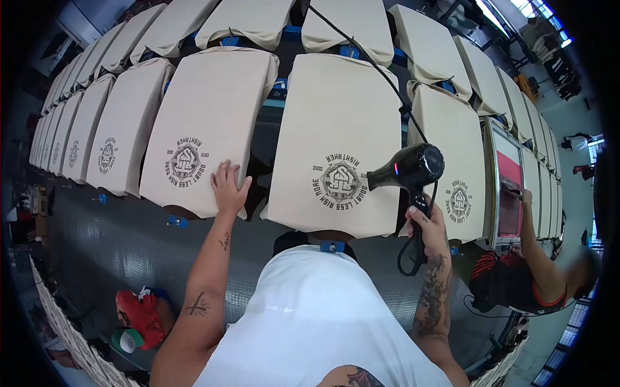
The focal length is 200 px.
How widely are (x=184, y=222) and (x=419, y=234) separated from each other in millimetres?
669

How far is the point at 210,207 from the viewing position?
57.4 cm

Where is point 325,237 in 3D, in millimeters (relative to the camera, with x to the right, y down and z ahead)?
(57, 130, 595)

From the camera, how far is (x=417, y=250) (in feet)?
1.189

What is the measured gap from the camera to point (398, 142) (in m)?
0.597

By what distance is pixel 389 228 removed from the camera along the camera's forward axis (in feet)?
1.962

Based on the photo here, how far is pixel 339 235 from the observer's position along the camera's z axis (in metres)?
0.597

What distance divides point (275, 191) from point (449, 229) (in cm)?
65.3

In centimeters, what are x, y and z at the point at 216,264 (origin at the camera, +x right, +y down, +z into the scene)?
(-20.1, 15.5, 38.6)

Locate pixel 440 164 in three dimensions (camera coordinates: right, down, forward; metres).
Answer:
(0.247, -0.055, 0.305)

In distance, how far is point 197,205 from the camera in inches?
22.29

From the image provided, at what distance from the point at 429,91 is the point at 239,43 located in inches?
32.38

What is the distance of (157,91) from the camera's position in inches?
23.10

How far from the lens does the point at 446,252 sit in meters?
0.301

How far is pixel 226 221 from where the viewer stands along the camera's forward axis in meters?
0.480
